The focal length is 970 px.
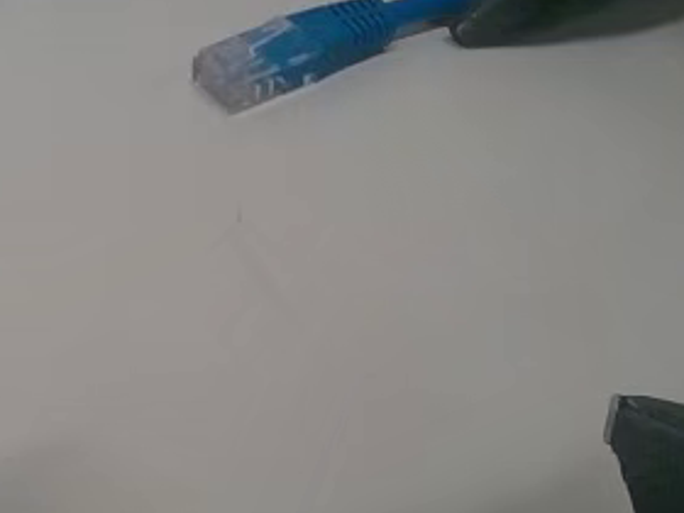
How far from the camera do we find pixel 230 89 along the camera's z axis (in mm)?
175

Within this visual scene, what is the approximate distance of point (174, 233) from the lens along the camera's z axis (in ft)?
0.492

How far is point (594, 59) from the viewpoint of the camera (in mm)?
205

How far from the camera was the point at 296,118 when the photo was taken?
0.176 meters

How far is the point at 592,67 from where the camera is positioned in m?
0.203

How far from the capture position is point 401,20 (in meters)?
0.193

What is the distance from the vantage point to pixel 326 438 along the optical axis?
0.128 m

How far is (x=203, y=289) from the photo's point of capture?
143 mm
